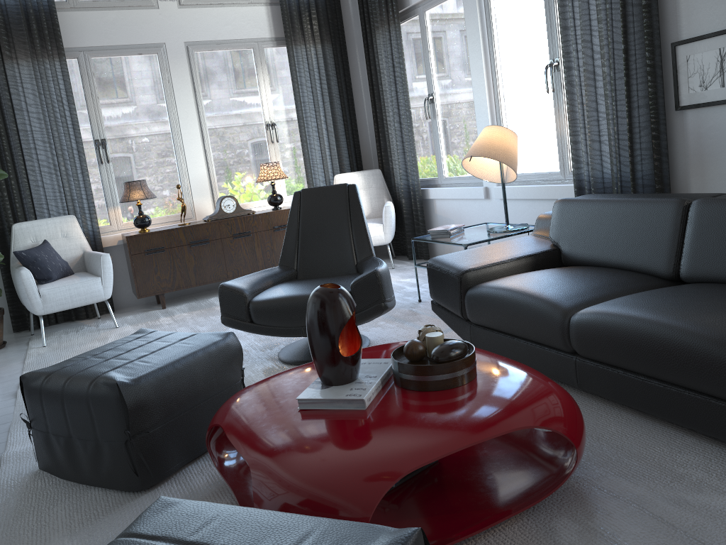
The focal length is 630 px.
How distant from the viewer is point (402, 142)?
5347mm

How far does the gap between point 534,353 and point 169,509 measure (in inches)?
62.9

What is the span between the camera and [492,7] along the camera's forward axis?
168 inches

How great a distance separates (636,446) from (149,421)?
1490mm

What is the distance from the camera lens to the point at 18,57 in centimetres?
460

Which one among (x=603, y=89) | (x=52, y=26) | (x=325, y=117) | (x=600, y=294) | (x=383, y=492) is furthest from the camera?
(x=325, y=117)

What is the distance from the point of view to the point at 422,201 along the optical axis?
5298mm

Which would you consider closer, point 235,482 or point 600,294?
point 235,482

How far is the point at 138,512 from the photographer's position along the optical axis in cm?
188

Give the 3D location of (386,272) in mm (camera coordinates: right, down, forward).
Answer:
(110, 119, 2921)

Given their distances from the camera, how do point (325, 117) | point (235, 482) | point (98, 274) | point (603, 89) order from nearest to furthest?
point (235, 482) < point (603, 89) < point (98, 274) < point (325, 117)

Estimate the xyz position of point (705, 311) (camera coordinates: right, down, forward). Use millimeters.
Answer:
(1011, 189, 1857)

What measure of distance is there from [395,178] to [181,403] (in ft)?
12.5

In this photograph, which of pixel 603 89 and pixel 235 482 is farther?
pixel 603 89

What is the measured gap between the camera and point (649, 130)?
320 centimetres

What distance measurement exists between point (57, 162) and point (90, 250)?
703mm

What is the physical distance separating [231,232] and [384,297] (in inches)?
97.8

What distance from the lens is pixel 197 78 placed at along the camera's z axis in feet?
17.3

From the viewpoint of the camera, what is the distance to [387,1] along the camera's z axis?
520 cm

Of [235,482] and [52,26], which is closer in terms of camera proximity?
[235,482]

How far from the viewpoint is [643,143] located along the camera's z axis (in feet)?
10.6

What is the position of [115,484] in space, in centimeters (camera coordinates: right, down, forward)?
(-79, 76, 202)

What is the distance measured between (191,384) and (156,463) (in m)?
0.27
